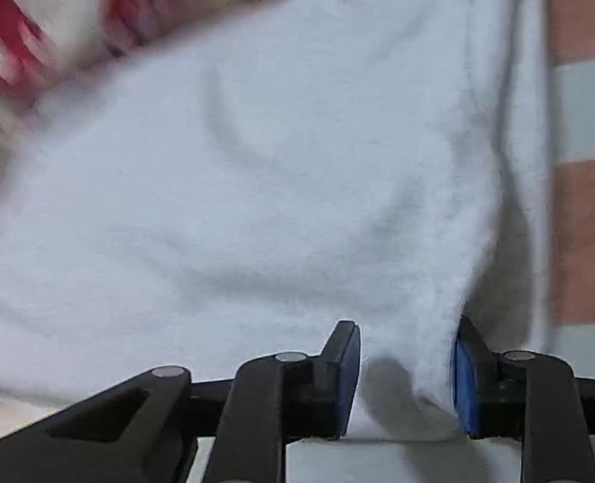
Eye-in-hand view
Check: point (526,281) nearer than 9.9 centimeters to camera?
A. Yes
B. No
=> B
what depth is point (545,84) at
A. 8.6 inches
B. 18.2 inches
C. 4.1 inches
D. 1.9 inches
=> A
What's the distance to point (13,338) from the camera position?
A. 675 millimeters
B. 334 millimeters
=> B
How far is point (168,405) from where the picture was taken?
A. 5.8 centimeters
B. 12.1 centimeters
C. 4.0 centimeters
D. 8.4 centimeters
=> D
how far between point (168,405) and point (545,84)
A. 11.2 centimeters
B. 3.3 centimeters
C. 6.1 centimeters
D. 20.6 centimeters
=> D
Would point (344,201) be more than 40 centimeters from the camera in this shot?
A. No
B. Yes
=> A
